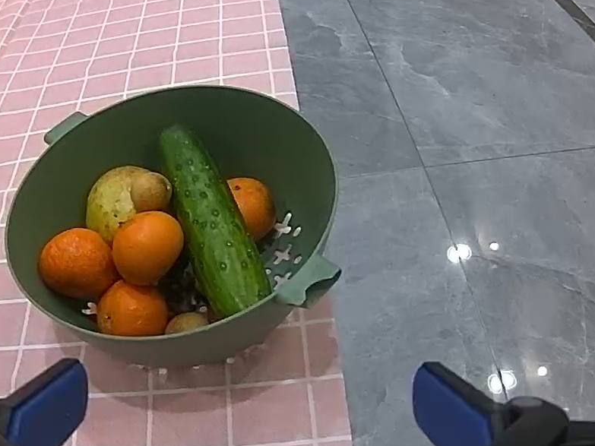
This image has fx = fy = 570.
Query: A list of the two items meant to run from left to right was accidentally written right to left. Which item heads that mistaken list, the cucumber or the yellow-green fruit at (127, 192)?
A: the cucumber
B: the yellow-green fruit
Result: A: the cucumber
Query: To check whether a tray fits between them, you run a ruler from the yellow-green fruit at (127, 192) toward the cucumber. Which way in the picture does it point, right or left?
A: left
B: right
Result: B: right
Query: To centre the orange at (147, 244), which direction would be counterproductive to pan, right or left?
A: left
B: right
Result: B: right
